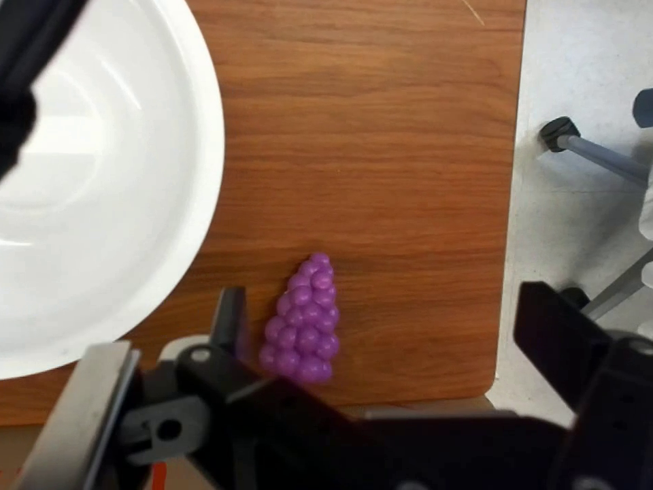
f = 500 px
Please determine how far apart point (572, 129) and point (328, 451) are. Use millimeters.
1105 mm

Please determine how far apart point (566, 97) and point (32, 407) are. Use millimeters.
1152 mm

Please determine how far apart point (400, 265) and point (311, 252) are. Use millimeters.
56 mm

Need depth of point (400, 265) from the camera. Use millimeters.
310 mm

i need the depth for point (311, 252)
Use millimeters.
298 mm

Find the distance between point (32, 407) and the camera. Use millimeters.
290 mm

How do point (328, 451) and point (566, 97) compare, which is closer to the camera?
Point (328, 451)

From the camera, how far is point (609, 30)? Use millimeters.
1095 mm

